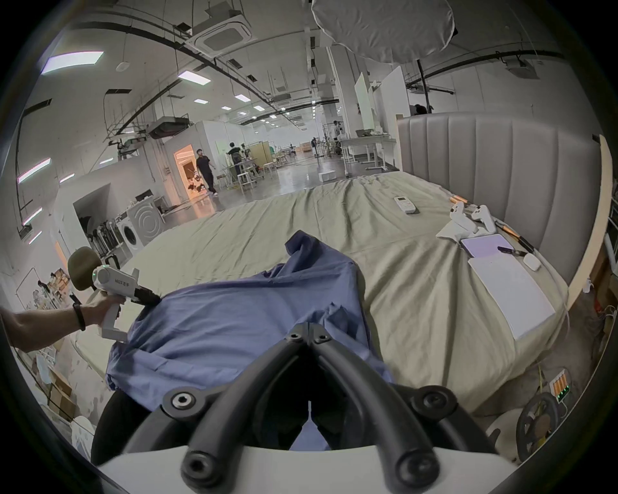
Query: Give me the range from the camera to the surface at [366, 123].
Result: 341.1 centimeters
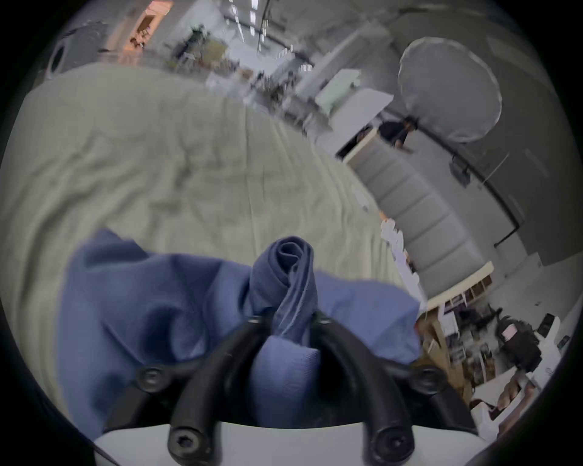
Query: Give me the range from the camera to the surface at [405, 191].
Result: 82.0 centimeters
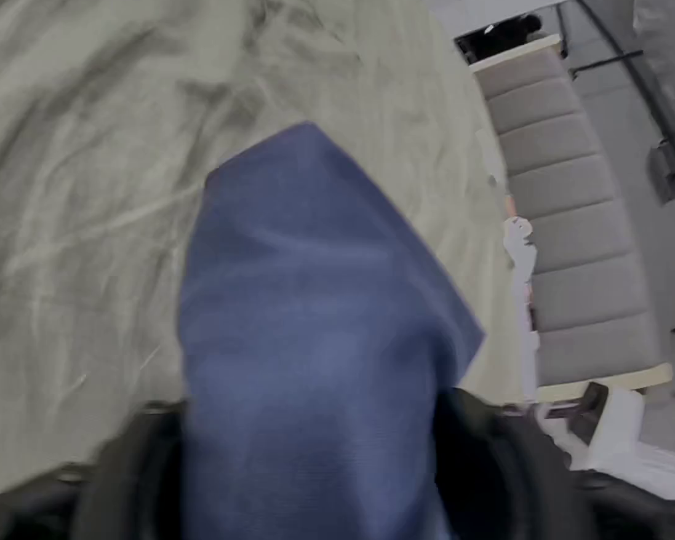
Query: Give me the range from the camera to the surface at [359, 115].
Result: 23.1 centimeters
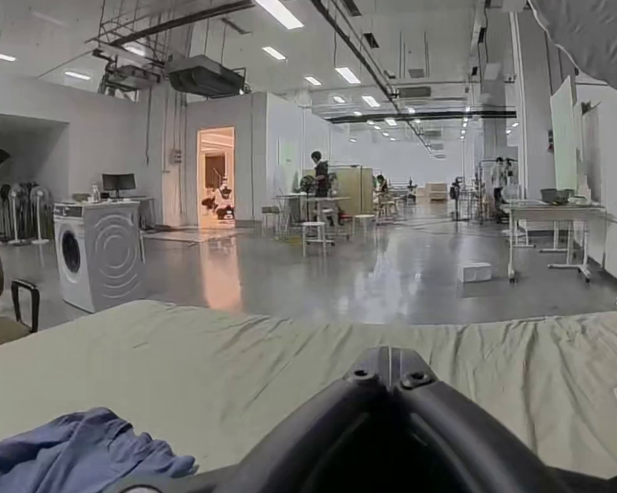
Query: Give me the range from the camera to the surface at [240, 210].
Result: 783.1 centimeters
